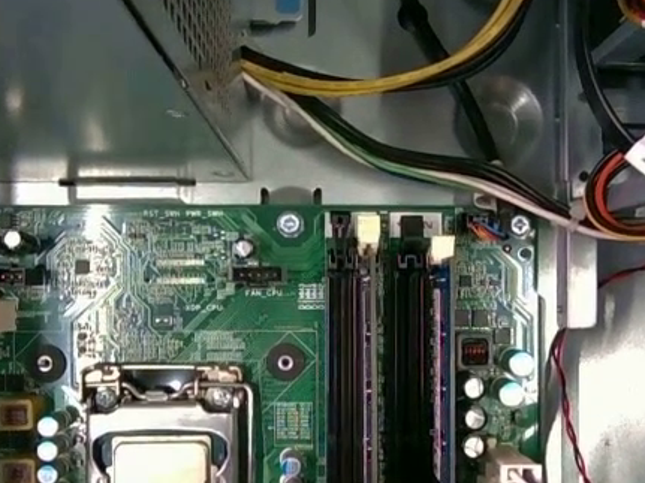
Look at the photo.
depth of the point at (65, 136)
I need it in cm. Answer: 14.4
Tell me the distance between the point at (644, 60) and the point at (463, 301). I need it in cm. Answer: 9.9
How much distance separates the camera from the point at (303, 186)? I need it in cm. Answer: 20.0
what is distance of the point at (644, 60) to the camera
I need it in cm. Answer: 19.5
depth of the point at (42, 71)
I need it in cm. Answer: 10.0
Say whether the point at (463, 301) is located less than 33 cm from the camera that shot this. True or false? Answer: true
